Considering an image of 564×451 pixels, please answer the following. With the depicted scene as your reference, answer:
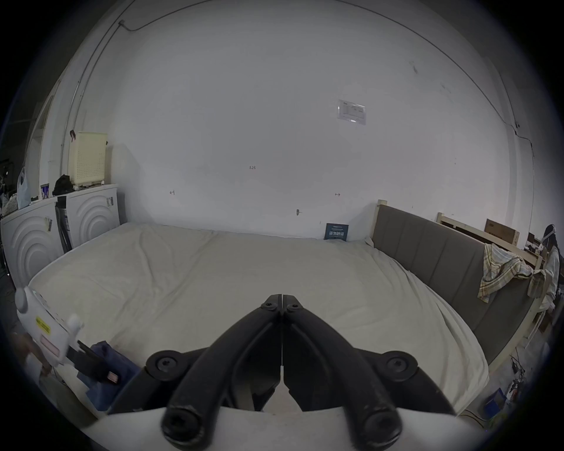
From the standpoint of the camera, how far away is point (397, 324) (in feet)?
1.283

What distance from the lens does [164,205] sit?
1139 mm

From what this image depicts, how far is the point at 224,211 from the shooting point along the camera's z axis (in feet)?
3.811

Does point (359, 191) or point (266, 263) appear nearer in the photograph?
point (266, 263)

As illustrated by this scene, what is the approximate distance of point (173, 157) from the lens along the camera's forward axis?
104.4 cm

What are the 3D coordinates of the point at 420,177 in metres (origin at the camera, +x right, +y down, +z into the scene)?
(1.219, -0.428, 1.093)

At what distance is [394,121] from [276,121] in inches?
37.68

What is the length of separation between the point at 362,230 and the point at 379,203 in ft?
0.838

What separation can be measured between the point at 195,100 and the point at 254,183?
0.834 m

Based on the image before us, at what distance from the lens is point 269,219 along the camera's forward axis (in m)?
1.183

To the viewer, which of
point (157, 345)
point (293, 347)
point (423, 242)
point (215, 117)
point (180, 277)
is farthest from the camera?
point (215, 117)

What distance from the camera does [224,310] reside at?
451 millimetres

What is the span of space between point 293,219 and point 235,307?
0.806 meters

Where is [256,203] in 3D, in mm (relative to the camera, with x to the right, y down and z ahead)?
(-177, -160, 1150)

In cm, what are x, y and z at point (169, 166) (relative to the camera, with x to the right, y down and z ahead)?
(-87.4, -46.0, 106.2)

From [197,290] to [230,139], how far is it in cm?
98.1

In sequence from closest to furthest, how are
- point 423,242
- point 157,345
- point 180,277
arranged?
point 157,345
point 180,277
point 423,242

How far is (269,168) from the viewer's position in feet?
3.573

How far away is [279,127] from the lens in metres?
1.013

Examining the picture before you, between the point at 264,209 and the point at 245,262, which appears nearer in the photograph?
the point at 245,262

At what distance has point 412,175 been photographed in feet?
3.585

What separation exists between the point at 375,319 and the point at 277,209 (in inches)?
35.72

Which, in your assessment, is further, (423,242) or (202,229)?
(202,229)
